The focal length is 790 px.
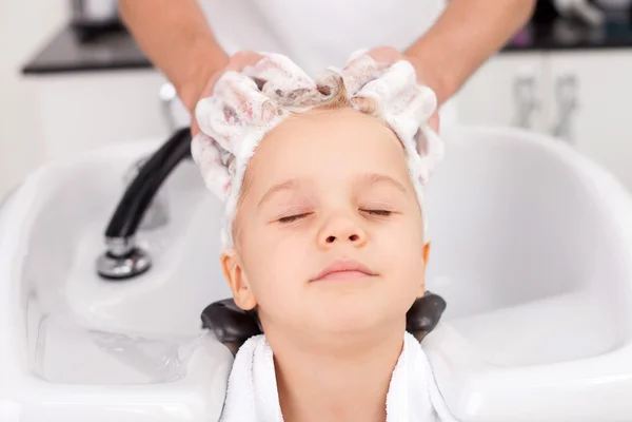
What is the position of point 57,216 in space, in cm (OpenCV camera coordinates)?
(-31, 1, 94)

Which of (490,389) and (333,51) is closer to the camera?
(490,389)

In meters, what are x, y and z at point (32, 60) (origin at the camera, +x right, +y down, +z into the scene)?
(-0.51, -0.27, 1.43)

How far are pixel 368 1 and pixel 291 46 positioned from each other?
124 mm

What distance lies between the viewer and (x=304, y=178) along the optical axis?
0.66m

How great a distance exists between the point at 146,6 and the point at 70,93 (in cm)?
56

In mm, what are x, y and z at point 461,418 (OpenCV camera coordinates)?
(118, 167, 642)

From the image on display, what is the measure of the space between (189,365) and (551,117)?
1.03 metres

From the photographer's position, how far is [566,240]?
92 cm

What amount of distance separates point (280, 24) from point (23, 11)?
2.80 feet

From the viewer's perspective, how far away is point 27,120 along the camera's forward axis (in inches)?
71.0

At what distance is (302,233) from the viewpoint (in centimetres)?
63

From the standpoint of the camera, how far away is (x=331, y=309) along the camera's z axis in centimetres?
61

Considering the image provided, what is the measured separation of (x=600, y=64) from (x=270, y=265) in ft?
3.36

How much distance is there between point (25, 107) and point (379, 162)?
1345 mm

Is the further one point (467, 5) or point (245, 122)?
point (467, 5)

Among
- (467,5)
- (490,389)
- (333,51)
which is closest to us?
(490,389)

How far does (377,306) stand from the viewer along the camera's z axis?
24.3 inches

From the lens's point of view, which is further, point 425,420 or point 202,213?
point 202,213

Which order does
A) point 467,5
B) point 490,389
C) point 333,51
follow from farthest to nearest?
point 333,51 > point 467,5 > point 490,389

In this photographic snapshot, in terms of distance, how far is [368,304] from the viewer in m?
0.61

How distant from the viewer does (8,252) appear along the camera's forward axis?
78 cm

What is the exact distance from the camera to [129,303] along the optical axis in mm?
938
